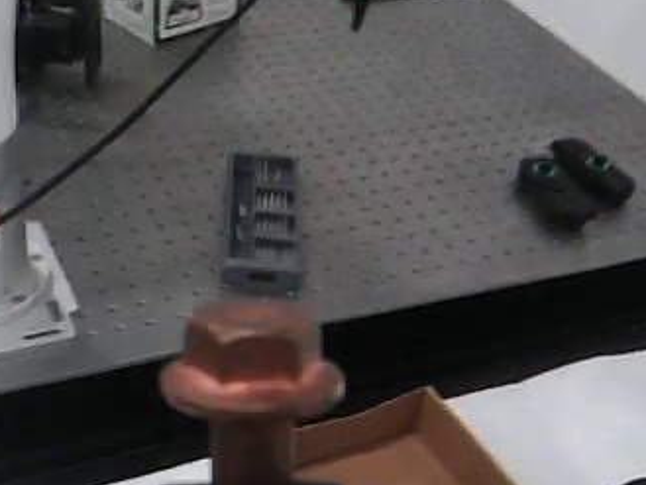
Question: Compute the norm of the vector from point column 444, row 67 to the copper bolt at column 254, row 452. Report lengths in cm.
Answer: About 108.4 cm, straight-line.

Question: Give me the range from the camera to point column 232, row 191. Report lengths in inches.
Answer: Approximately 34.3 in.

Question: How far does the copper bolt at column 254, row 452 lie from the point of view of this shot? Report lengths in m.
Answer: Approximately 0.100 m.

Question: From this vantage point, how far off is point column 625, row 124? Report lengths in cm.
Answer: Looks like 109.6 cm.

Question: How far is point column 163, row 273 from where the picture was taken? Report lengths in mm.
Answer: Approximately 798 mm.

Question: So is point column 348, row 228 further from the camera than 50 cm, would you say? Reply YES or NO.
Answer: YES

